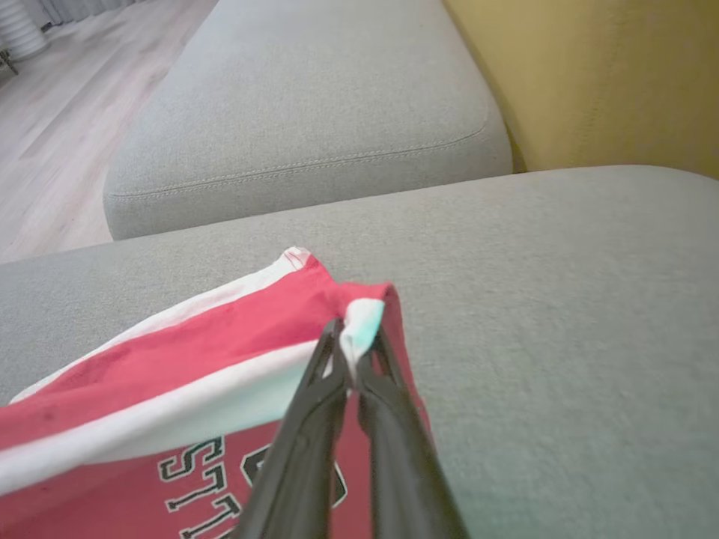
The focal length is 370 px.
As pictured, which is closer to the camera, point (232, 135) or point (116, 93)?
point (232, 135)

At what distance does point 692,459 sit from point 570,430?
2.15 inches

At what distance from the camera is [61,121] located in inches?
62.10

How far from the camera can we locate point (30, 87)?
1.995m

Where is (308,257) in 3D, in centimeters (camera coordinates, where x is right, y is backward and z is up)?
(-3.8, -27.2, 0.9)

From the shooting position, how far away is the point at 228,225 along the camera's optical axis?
0.350m

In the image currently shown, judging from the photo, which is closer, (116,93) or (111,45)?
(116,93)

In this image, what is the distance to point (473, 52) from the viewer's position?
0.653 m

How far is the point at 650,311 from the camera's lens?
21.9 centimetres

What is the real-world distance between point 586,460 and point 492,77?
0.563 meters

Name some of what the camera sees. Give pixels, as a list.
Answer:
- shorts (116, 374)

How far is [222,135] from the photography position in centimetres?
48.5

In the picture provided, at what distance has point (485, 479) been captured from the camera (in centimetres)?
16.8

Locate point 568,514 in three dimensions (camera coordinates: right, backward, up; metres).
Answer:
(0.093, -0.155, -0.109)

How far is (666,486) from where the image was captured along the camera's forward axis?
0.159 metres

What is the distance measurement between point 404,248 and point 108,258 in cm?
27.0

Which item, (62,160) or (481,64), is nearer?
(481,64)

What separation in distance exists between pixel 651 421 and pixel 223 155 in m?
0.482
